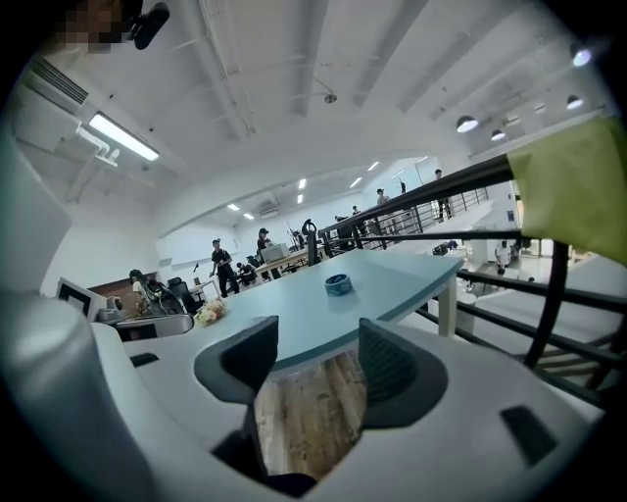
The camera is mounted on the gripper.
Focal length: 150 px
The depth at the surface at (384, 157) is three hundred six centimetres.
The surface at (426, 135) is at a depth of three hundred ten centimetres.
The distance between the camera and the surface at (209, 153) comes out to two hundred forty-six centimetres.
The distance from the camera to the surface at (228, 170) is two hundred fifty-five centimetres.
The distance from the camera to the surface at (318, 144) is two hundred seventy-seven centimetres.
